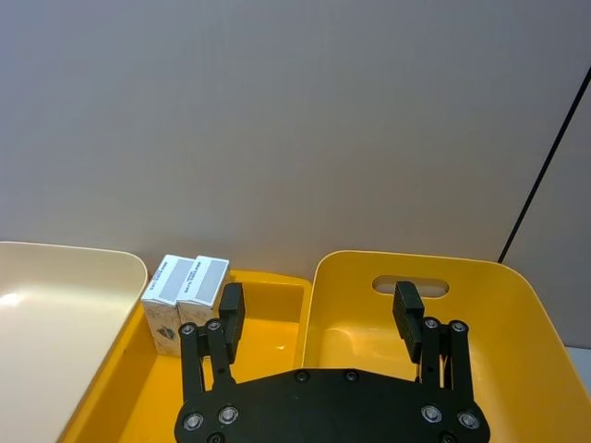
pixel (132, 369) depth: 353 mm
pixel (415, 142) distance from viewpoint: 292 mm
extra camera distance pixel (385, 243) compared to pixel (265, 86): 85 mm
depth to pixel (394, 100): 273 mm
